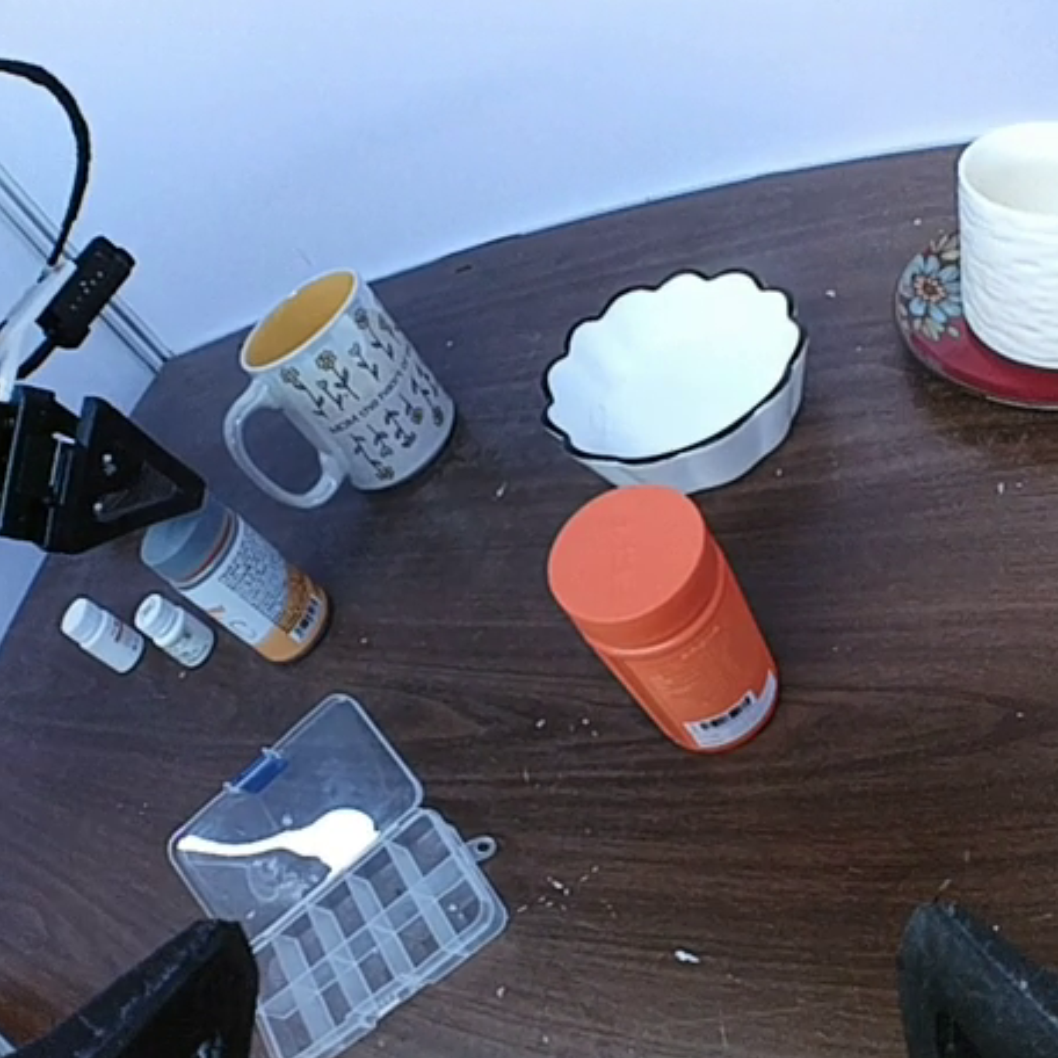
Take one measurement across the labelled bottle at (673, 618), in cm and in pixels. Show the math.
Real size ≈ 4.8 cm
Opposite edges: (603, 658), (736, 583)
Apparent size = √((736 - 603)² + (658 - 583)²) = 153 px
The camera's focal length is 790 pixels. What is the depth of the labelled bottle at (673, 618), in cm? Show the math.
Depth = focal length · real size / apparent size = 790 · 4.8 / 153 = 24.8 cm
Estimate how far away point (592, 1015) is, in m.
0.258
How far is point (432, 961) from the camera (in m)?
0.284
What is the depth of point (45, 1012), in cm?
36.2
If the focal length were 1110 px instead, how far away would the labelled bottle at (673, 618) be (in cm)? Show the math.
Depth = focal length · real size / apparent size = 1110 · 4.8 / 153 = 34.8 cm
